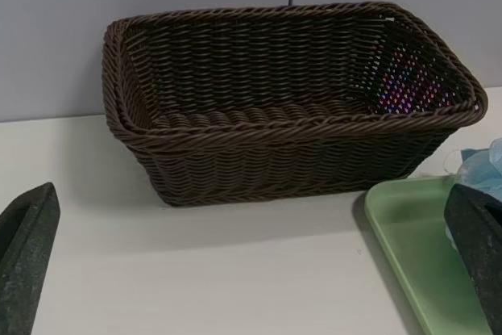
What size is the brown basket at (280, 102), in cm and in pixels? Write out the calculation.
Physical size ≈ 29.1 cm
Edges: (105, 113), (481, 87)
Size in the image = sqrt((481 - 105)^2 + (113 - 87)^2) = 377 px
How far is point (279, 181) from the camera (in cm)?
43.8
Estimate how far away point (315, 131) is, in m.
0.370
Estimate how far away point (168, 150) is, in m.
0.372
